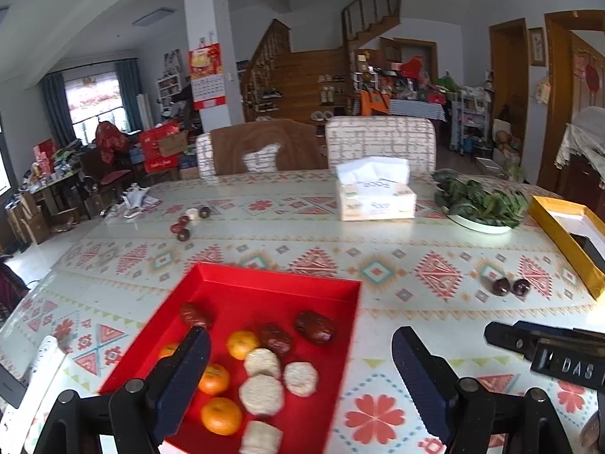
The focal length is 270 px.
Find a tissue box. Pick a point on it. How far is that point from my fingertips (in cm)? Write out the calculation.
Where the fingertips would meet: at (301, 326), depth ≈ 13.1 cm
Tissue box: at (374, 199), depth ≈ 44.9 cm
Forward = object depth - fingertip depth = 44.9 - 13.1 = 31.8 cm
Right of the fingertips ≈ 12.6 cm
Down from the fingertips ≈ -13.4 cm
Straight-line distance = √(forward² + right² + down²) = √(31.8² + 12.6² + (-13.4)²) = 36.7 cm
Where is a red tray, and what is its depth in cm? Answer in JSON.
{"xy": [241, 299], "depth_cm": 34.5}
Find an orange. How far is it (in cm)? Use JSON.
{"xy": [221, 417], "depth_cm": 18.9}
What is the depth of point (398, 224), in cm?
46.4
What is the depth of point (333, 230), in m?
0.466
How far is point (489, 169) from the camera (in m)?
2.470
